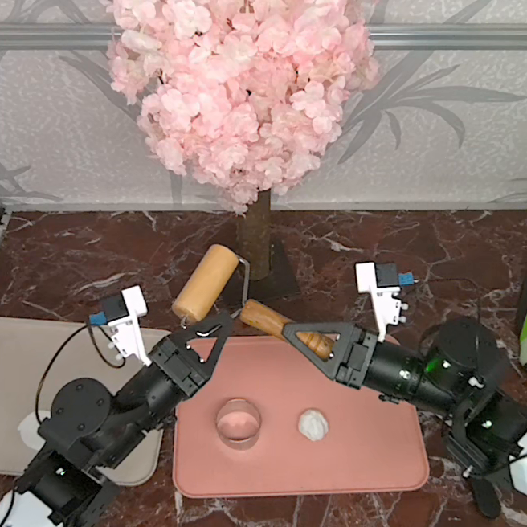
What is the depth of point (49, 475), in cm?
59.1
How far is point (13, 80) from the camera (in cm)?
104.4
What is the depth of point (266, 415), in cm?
92.1
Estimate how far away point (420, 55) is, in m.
1.025
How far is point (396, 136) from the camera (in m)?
1.145
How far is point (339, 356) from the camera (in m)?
0.641
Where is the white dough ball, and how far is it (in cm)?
(312, 425), 89.9 cm
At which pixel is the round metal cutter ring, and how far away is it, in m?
(238, 419), 0.927 m
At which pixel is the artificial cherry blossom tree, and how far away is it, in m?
(238, 67), 0.642 m
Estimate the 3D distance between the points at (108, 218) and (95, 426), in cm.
74.6
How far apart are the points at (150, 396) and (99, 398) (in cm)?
8.3
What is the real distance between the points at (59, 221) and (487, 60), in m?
0.870
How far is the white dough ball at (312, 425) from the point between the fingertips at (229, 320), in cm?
30.2
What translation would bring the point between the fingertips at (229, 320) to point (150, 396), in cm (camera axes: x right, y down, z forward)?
-8.1, 7.3, -6.2
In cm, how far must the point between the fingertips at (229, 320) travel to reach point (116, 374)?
14.0
